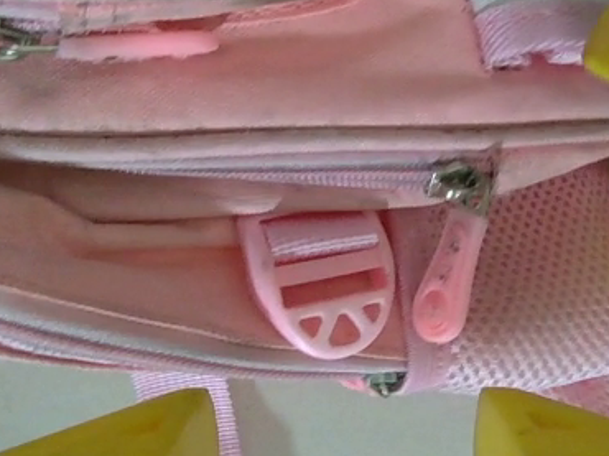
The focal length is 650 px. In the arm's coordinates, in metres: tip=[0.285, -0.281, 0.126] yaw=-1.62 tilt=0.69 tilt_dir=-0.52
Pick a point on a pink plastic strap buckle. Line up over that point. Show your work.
Pink plastic strap buckle: at (321, 269)
Spot straight below the gripper: (273, 374)
Gap right in the image ≈ 0.010 m
Gap up in the image ≈ 0.022 m
Image right, in the arm's axes = (cos(yaw), sin(yaw)) = (cos(-1.62), sin(-1.62)) = (-0.049, -0.999)
Image up, in the arm's axes = (-sin(yaw), cos(yaw)) = (0.999, -0.049)
Move = gap right · image right + gap up · image up = 0.010 · (-0.049, -0.999) + 0.022 · (0.999, -0.049) = (0.021, -0.011) m
Target = tip + move = (0.285, -0.281) + (0.021, -0.011) = (0.306, -0.292) m
Length of the move = √(0.021² + (-0.011)²) = 0.024 m
Lined up before the move (within 0.02 m)? 0.024 ≥ 0.02, so no
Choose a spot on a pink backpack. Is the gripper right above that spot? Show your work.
Pink backpack: at (379, 198)
Spot straight below the gripper: (273, 374)
Gap right in the image ≈ 0.023 m
Gap up in the image ≈ 0.037 m
Image right, in the arm's axes = (cos(yaw), sin(yaw)) = (cos(-1.62), sin(-1.62)) = (-0.049, -0.999)
Image up, in the arm's axes = (-sin(yaw), cos(yaw)) = (0.999, -0.049)
Move = gap right · image right + gap up · image up = 0.023 · (-0.049, -0.999) + 0.037 · (0.999, -0.049) = (0.036, -0.025) m
Target = tip + move = (0.285, -0.281) + (0.036, -0.025) = (0.321, -0.306) m
Length of the move = √(0.036² + (-0.025)²) = 0.044 m
Lined up (within 0.02 m)? 0.044 ≥ 0.02, so no
